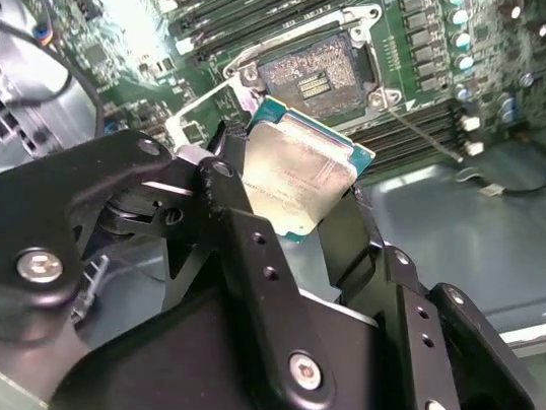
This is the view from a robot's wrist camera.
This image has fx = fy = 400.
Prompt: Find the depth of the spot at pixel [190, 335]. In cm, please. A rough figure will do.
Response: 7 centimetres

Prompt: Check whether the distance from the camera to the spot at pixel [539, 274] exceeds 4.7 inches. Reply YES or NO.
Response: YES

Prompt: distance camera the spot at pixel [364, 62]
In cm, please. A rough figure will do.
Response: 25 centimetres

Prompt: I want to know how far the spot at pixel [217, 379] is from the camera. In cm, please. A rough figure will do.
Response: 6 centimetres

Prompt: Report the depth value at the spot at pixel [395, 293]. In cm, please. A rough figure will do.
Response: 10 centimetres

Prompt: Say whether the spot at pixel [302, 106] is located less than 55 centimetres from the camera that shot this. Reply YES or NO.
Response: YES

